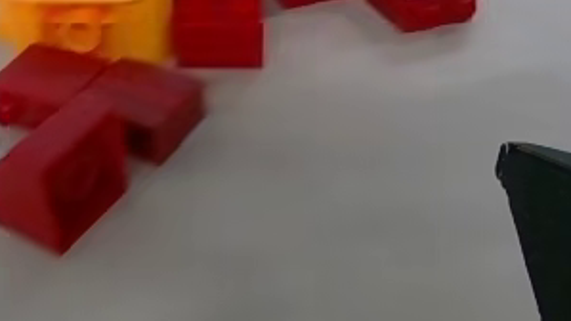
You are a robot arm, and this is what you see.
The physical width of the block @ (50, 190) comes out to 4.1 cm.
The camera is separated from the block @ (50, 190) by 18.6 cm.
